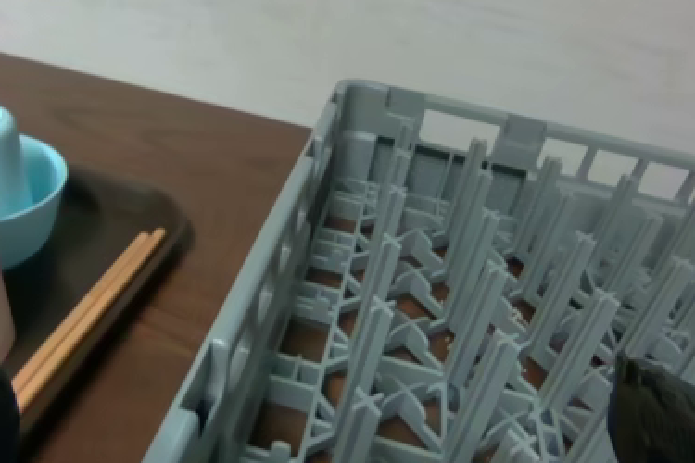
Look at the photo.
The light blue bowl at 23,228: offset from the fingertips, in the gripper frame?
Left: 15.8 centimeters, down: 8.6 centimeters and forward: 22.7 centimeters.
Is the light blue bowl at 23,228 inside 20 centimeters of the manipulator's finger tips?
No.
